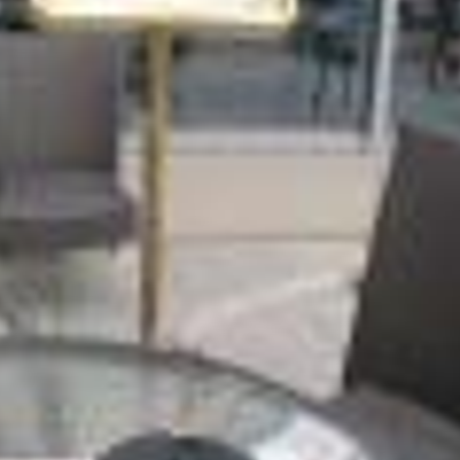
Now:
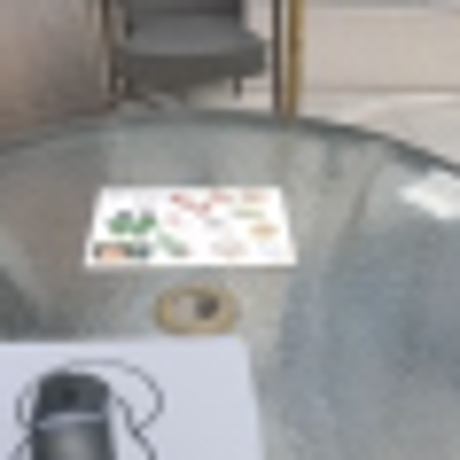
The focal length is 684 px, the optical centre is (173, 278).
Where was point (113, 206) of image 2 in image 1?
out of view
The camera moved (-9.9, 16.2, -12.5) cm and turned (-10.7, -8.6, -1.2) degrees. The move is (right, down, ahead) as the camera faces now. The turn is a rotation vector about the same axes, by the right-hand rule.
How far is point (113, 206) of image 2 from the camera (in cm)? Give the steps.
Match in image 1: out of view, so can't triangulate
Depth by eye ≈ 79.3 cm
